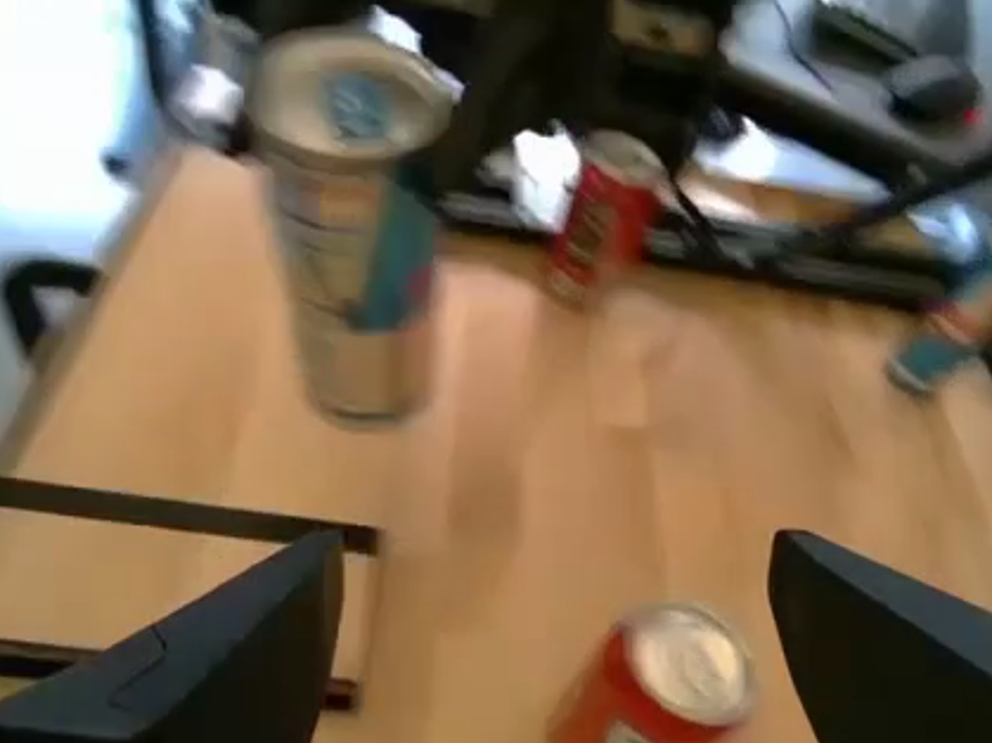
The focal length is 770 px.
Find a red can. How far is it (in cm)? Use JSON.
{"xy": [600, 242], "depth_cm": 57.8}
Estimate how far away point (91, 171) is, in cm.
193.2
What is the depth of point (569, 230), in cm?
58.6
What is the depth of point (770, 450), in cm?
56.5
